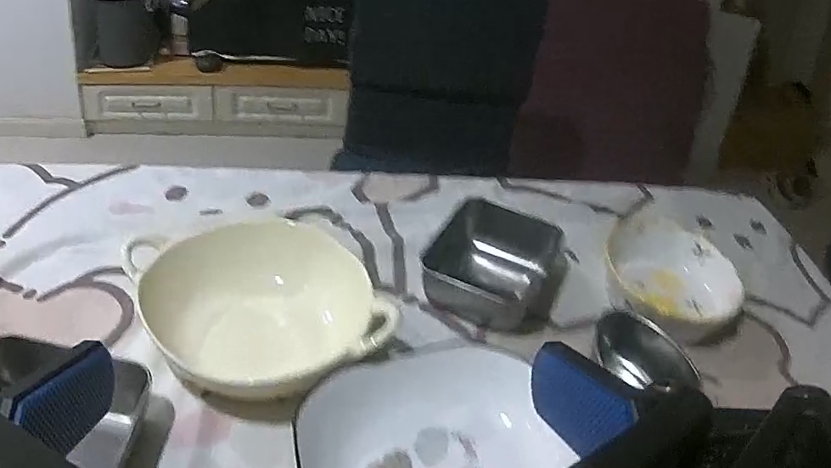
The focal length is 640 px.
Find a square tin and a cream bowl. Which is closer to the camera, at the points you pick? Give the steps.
Square tin: at (495, 260), depth ≈ 60.4 cm
Cream bowl: at (257, 311), depth ≈ 52.9 cm
Comparison: 52.9 < 60.4
Closer to the camera: cream bowl
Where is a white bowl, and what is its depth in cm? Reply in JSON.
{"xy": [673, 277], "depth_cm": 58.2}
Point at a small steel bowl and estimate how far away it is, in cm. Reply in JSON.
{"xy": [643, 353], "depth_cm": 46.7}
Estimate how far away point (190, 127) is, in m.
2.303
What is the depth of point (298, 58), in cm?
224.4
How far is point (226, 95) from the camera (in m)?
2.245
